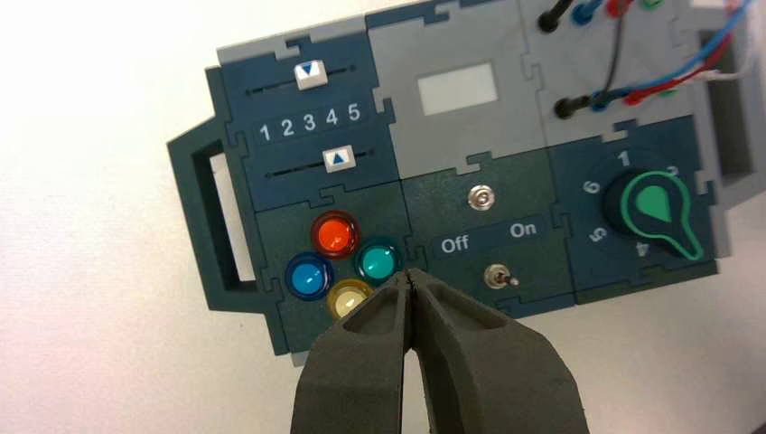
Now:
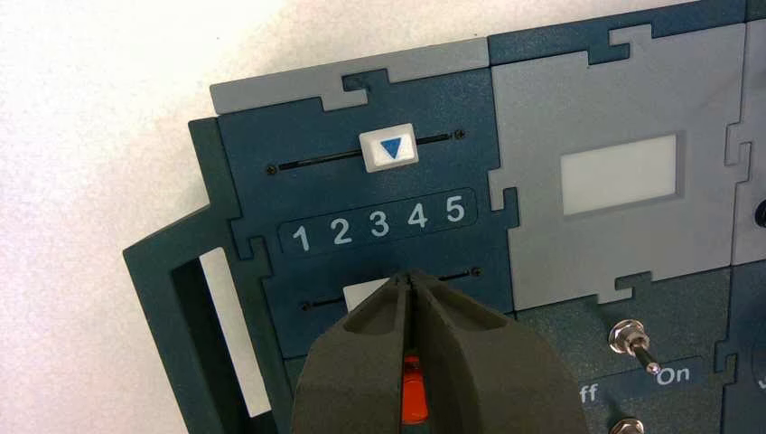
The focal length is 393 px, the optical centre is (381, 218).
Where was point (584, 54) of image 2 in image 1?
[421, 18]
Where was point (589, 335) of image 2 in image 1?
[455, 198]
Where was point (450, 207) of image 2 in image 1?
[351, 111]
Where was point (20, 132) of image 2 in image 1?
[114, 112]
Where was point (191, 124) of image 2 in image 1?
[206, 70]
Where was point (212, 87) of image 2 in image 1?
[217, 49]
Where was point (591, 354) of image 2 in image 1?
[458, 212]
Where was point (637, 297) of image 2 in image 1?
[484, 169]
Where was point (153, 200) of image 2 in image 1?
hidden
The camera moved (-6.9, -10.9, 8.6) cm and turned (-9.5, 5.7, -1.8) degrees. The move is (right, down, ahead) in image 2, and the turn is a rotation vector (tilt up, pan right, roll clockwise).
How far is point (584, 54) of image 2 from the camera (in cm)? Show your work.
In image 1: (421, 18)
Lens distortion: small
Corrected for the turn = (421, 18) rotated by (9.5, -5.7, 1.8) degrees = (392, -70)
Disparity in x = 392 - 584 = -192 px
Pixels from centre = 392 - 381 = 11 px
Depth = (focal length * move right - pixels from centre * move ahead) / disparity = (393 * (-6.9) - 11 * 8.6) / (-192) = (-2711.7 - 94.6) / (-192) = -2806.3 / (-192) = 14.6 cm
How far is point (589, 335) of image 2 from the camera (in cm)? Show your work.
In image 1: (455, 198)
Lens distortion: small
Corrected for the turn = (455, 198) rotated by (9.5, -5.7, 1.8) degrees = (418, 134)
Disparity in y = 134 - 335 = -201 px
Pixels from centre = 134 - 218 = -84 px
Depth = (focal length * move down - pixels from centre * move ahead) / disparity = (393 * (-10.9) - (-84) * 8.6) / (-201) = (-4283.7 - (-722.4)) / (-201) = -3561.3 / (-201) = 17.7 cm
